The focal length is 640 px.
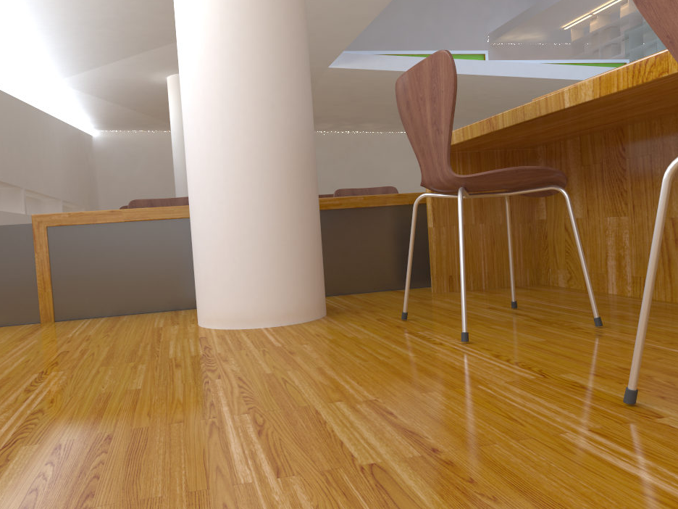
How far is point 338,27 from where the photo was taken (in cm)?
765

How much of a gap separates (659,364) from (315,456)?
729 mm

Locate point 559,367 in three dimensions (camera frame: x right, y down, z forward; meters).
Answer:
(0.42, 0.21, 1.23)

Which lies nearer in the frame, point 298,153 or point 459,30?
point 298,153

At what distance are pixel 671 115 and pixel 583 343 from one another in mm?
868

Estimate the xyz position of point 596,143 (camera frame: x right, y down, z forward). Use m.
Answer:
(0.89, -0.38, 2.23)

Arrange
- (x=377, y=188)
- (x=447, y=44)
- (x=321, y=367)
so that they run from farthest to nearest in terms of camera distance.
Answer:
(x=447, y=44)
(x=377, y=188)
(x=321, y=367)

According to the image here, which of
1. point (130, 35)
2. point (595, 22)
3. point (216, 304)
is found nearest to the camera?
point (216, 304)

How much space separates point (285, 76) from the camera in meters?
1.96

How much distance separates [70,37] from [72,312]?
214 inches

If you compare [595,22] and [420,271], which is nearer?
[420,271]

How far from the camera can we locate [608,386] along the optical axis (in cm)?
108

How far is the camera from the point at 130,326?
2.16 metres

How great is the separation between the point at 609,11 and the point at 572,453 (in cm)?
1387

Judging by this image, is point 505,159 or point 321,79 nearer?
point 505,159

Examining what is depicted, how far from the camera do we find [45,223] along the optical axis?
7.86 ft

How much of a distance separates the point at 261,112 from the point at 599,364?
118 cm

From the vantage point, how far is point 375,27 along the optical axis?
13996 mm

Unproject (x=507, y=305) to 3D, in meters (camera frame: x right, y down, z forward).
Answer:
(0.54, 0.16, 2.09)

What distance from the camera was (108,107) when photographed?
10.4 meters

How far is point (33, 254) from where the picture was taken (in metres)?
2.40

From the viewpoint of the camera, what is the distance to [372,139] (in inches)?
553

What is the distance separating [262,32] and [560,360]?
1269 millimetres
